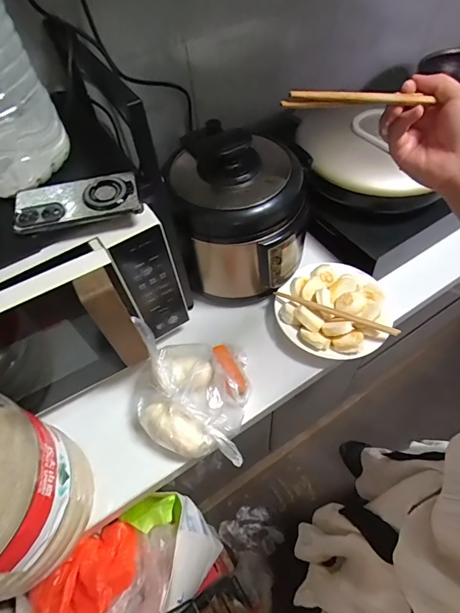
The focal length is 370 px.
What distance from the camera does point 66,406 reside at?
2.224 feet

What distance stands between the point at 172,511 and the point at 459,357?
3.817 ft

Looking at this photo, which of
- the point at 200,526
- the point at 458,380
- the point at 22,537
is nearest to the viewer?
the point at 22,537

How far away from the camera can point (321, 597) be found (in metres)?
0.602

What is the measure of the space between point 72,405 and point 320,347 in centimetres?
46.7

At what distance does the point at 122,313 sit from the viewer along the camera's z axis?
1.688 feet

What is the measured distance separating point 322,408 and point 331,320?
0.776 m

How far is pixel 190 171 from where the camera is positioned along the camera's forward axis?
63.1 cm

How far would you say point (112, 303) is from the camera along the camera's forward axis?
48.6 centimetres

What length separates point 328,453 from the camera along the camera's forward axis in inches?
51.44

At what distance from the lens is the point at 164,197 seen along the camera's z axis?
0.572 metres

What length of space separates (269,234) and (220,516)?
1020 mm

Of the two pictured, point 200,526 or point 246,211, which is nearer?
point 246,211

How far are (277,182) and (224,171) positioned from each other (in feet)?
0.308

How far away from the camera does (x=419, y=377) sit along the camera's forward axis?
1367 mm

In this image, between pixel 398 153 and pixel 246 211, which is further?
pixel 246 211

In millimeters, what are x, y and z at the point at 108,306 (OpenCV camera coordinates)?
(-159, 0, 484)

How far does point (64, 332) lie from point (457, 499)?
0.611m

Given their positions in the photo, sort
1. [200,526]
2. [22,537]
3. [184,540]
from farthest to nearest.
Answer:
[200,526]
[184,540]
[22,537]

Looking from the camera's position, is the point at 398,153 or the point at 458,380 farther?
the point at 458,380

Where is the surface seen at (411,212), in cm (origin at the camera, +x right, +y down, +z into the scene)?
(35.5, -18.4, 72.7)

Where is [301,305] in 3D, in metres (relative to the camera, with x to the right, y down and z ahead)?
(0.139, -0.003, 0.720)

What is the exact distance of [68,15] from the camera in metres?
0.649
